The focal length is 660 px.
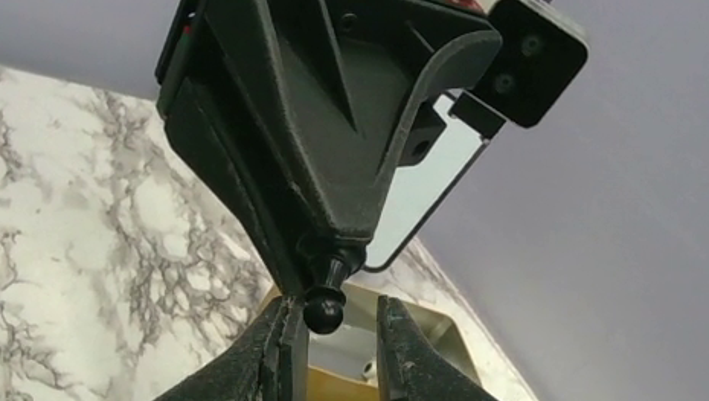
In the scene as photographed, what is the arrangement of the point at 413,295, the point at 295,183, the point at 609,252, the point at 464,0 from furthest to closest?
the point at 413,295 > the point at 609,252 > the point at 464,0 > the point at 295,183

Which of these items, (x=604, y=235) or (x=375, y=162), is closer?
(x=375, y=162)

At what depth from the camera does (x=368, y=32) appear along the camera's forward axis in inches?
7.77

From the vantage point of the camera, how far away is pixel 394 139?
0.167 m

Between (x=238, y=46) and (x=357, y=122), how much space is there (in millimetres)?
35

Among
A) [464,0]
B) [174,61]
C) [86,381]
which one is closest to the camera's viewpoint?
[174,61]

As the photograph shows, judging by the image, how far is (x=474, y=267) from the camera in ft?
2.648

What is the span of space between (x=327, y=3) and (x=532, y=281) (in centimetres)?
61.7

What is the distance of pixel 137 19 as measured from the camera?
0.762m

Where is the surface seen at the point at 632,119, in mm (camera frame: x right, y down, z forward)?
(287, -83, 682)

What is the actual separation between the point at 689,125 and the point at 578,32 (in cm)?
45.2

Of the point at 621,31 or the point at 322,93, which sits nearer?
the point at 322,93

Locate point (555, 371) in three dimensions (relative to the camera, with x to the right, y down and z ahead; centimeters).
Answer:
(21.9, 18.6, 71.1)

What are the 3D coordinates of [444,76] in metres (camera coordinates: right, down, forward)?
(0.028, -0.038, 0.208)

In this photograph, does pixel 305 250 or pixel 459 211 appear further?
pixel 459 211

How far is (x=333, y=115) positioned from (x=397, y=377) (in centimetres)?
8.5

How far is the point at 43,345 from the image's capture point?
1.439 ft

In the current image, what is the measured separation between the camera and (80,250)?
525mm

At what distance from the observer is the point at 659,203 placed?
64.9 centimetres

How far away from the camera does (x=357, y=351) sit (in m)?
0.603

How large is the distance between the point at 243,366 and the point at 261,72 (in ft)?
0.263

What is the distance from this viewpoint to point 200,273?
1.905ft

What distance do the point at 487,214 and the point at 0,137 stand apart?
52.5 centimetres
